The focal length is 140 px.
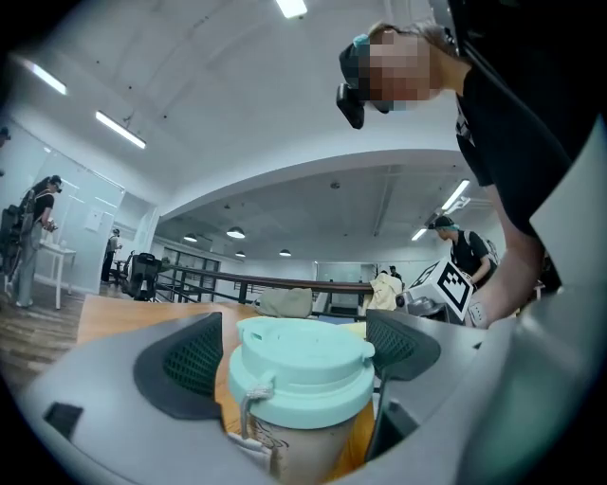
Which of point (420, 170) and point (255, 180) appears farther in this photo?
point (420, 170)

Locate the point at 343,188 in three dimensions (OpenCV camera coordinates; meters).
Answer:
(1.040, -1.341, 3.334)

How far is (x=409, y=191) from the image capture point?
304.7cm

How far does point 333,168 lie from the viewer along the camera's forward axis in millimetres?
1397

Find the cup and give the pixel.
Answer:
(302, 399)

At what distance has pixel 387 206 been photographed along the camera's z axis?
371.5 centimetres

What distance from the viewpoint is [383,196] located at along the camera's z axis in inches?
133.02

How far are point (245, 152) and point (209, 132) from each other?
132.1 centimetres

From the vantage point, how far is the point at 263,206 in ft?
14.083

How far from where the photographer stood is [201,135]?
218.3 centimetres

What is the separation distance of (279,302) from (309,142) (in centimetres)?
166.6

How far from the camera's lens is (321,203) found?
3.995m

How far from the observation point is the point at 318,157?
52.41 inches

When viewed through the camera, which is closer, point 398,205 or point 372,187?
point 372,187

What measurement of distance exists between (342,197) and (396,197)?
1490 millimetres

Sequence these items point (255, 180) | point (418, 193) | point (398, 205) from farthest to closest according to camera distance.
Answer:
point (398, 205) > point (418, 193) > point (255, 180)

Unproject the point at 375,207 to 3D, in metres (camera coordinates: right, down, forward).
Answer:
(2.173, -1.015, 3.904)

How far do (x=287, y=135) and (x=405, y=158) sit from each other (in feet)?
4.766
